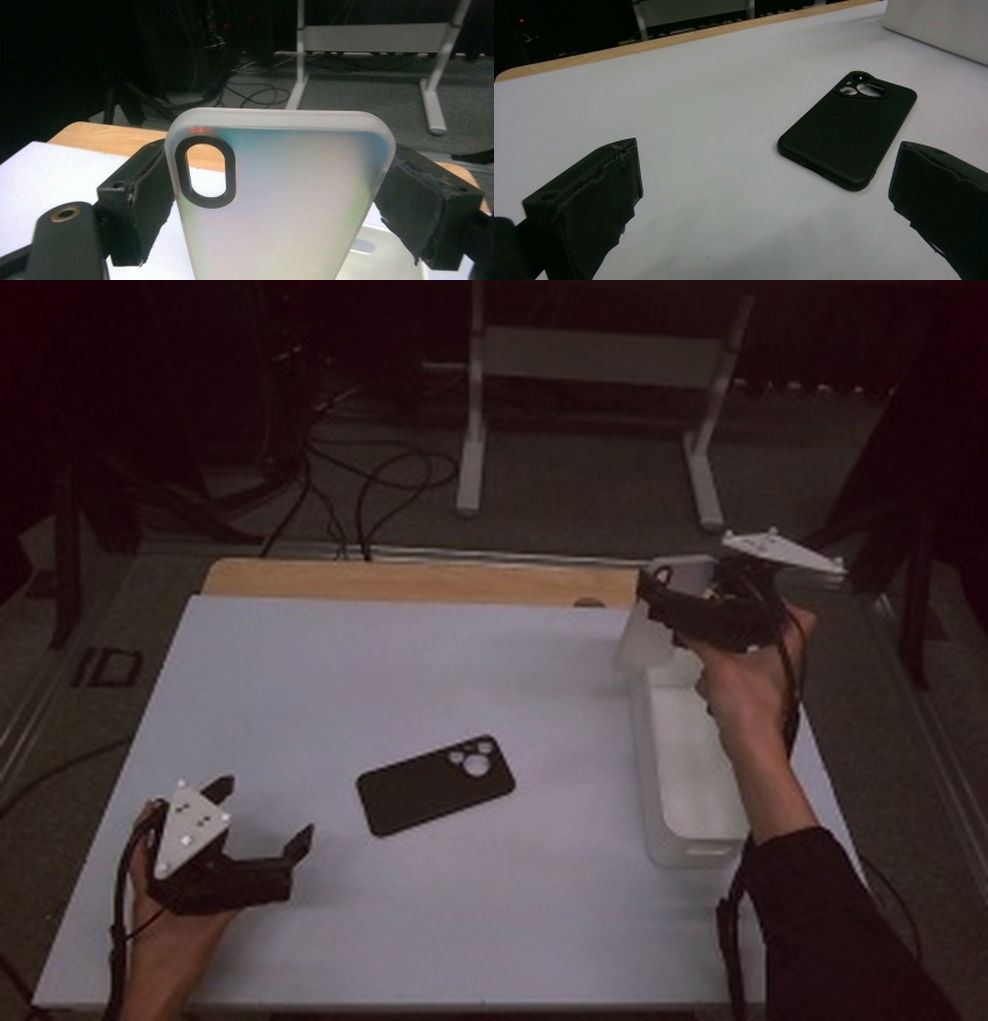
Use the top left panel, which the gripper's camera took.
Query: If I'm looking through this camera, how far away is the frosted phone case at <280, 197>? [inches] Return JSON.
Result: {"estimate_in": 3.2}
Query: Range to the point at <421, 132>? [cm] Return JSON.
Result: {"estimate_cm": 126.8}
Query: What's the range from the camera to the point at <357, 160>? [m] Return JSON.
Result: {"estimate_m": 0.073}
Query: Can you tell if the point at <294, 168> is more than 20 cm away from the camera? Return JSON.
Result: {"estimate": false}
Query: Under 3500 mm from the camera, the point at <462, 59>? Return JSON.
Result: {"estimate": true}
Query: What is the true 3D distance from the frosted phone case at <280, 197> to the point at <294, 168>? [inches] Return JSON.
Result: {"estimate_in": 0.5}
